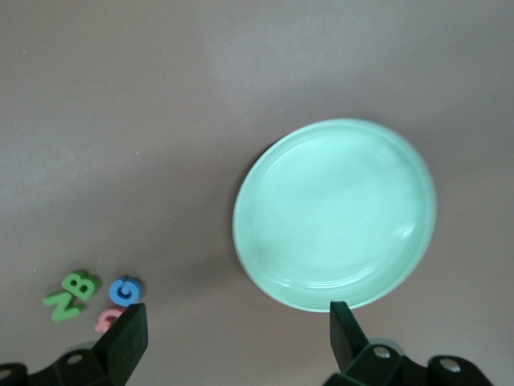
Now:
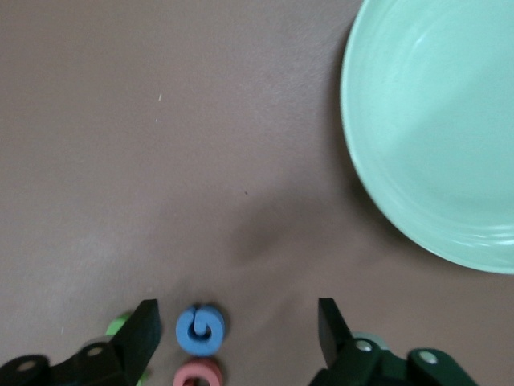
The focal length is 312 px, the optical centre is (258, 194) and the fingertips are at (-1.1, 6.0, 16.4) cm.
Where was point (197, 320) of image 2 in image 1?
[124, 286]
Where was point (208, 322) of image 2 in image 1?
[131, 289]
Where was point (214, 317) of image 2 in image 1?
[135, 287]
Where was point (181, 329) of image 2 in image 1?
[113, 289]
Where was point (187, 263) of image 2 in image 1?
[127, 253]
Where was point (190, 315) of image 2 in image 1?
[121, 282]
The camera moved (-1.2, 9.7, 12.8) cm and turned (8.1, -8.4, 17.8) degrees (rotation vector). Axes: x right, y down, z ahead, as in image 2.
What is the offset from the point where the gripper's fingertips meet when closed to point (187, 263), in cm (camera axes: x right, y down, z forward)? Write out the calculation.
Match in image 1: (127, 253)
Lens distortion: small
Corrected for the turn = (127, 253) rotated by (-8.1, 8.4, -17.8) degrees = (203, 327)
Shift in y = 327 − 263 = 64 px
Pixels from centre = 327 − 194 = 133 px
Depth = (focal length × move down − pixels from centre × move ahead) / shift = (312 × 9.7 − 133 × 12.8) / 64 = (3026.4 − 1702.4) / 64 = 1324 / 64 = 20.7 cm
Right of the camera = (x − centre x) × depth / focal length = (187 − 258) × 20.7 / 312 = -4.7 cm
Down from the camera = (y − centre y) × depth / focal length = (263 − 194) × 20.7 / 312 = 4.6 cm
From the fingertips = (right, down, depth) − fingertips = (-4.7, 4.6, 20.7) − (-1.1, 6.0, 16.4) = (-3.6, -1.4, 4.3) cm
Between the fingers? no
